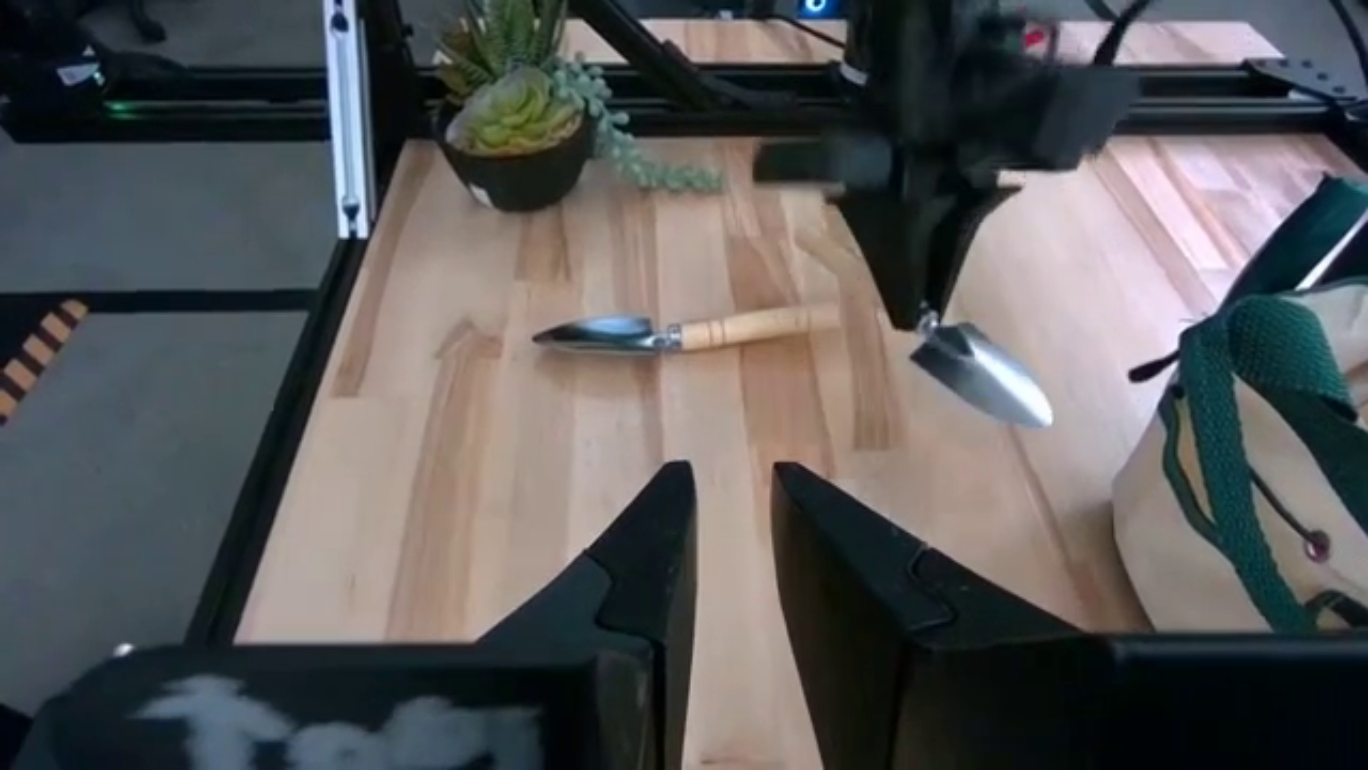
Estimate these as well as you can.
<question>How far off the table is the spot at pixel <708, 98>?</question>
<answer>2.4 cm</answer>
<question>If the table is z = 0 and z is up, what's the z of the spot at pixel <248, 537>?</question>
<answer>0.0 cm</answer>
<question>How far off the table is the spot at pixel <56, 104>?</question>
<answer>2.5 cm</answer>
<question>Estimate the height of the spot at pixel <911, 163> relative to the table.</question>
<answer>12.1 cm</answer>
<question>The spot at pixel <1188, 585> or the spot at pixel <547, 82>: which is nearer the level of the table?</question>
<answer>The spot at pixel <1188, 585></answer>
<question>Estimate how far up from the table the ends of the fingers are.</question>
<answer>20.9 cm</answer>
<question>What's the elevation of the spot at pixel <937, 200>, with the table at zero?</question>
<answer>10.1 cm</answer>
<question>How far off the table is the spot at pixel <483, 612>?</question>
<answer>0.0 cm</answer>
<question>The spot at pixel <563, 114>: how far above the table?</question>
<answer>6.5 cm</answer>
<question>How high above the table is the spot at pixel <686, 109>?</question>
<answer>1.6 cm</answer>
